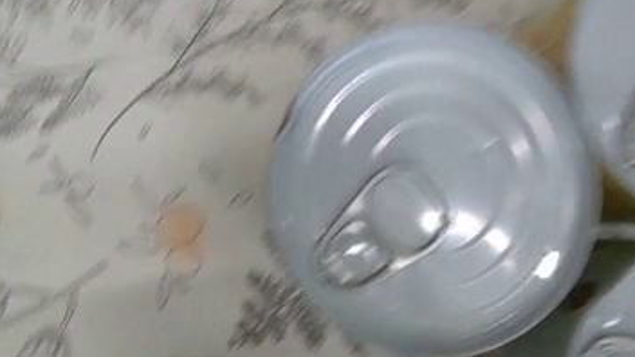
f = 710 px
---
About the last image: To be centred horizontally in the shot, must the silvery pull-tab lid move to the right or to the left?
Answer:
Left
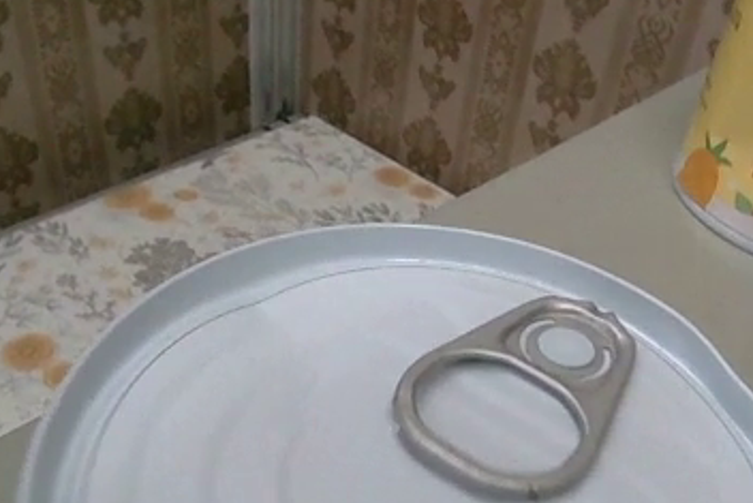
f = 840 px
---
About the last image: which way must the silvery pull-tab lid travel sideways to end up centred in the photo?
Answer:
Left
